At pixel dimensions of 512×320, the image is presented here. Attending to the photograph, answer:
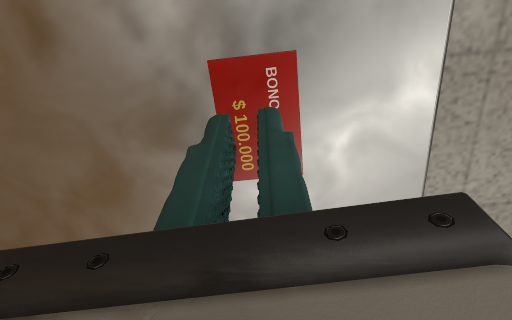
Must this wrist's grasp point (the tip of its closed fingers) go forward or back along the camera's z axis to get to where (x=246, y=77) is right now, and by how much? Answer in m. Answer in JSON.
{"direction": "forward", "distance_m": 0.023}

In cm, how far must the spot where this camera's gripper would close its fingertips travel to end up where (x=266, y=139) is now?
4.6

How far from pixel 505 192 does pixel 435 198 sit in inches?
61.32

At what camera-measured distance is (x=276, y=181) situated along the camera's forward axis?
4.30 inches

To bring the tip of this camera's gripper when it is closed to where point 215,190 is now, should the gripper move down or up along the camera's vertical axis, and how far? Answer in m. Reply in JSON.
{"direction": "down", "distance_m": 0.026}

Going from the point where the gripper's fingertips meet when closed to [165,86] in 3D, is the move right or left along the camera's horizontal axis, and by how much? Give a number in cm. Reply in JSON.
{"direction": "left", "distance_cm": 5.2}

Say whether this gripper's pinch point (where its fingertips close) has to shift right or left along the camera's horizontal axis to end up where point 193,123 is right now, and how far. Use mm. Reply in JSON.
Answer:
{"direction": "left", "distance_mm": 36}

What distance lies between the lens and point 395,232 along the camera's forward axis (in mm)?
66

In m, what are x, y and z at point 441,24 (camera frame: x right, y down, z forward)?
(0.107, -0.078, 0.195)

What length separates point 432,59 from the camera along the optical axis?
20.4cm

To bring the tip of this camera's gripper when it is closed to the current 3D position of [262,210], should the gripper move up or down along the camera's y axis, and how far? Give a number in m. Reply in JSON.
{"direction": "down", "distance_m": 0.030}

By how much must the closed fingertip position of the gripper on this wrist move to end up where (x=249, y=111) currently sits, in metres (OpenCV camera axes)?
(0.001, -0.016, 0.033)

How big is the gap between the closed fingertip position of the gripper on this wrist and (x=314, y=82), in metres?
0.059

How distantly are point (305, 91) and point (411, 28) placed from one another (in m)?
0.070

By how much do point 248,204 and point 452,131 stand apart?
1184 millimetres

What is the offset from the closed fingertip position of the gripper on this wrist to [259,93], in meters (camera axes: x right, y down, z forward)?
(0.007, -0.026, 0.028)

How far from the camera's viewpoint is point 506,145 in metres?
1.222

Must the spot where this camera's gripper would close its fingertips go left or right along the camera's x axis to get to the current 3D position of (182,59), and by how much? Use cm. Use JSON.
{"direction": "left", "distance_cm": 3.9}

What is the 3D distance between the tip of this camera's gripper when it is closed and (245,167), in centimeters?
5.6

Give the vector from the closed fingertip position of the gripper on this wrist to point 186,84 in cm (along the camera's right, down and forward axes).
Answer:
(-3.9, -3.2, 2.6)
